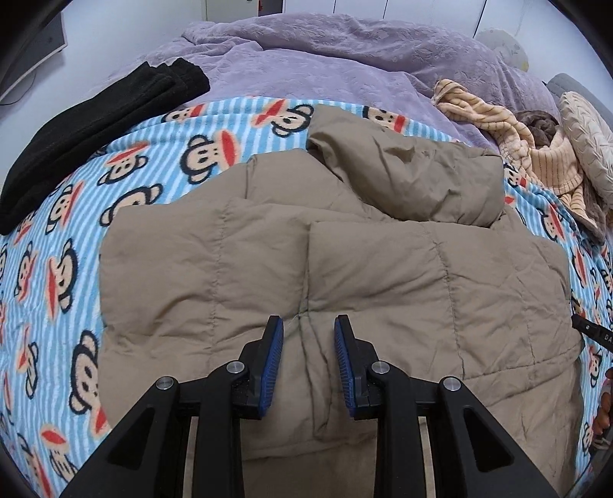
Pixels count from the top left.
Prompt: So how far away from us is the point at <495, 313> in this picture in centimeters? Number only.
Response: 13.2

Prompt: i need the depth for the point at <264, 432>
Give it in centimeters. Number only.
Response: 10.1

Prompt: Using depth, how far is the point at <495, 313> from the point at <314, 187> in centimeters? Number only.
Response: 17.1

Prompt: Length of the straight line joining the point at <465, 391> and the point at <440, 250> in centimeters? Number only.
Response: 11.3

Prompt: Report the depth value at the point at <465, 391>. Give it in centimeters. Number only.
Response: 5.9

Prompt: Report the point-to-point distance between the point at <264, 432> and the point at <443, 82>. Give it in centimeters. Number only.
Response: 65.4

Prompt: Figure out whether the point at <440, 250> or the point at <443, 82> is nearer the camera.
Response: point at <440, 250>

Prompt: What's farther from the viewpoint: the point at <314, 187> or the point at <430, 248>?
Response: point at <314, 187>

